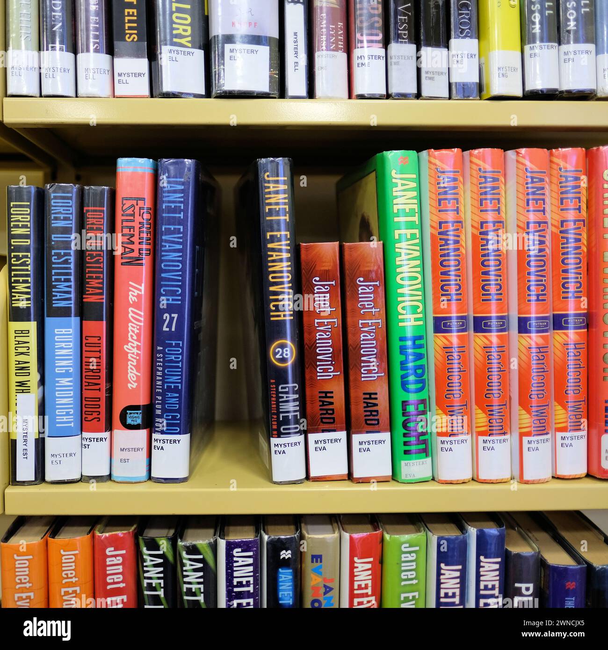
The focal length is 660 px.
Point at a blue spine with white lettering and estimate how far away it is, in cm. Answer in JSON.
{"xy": [177, 314], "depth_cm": 47.4}
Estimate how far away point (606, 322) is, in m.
0.483
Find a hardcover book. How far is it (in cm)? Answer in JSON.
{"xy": [446, 313], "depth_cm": 48.1}
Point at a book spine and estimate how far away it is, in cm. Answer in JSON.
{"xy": [531, 313], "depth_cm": 48.1}
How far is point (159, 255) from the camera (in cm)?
47.2
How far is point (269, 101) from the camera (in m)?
0.469
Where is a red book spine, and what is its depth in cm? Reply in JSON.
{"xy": [133, 319], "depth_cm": 47.6}
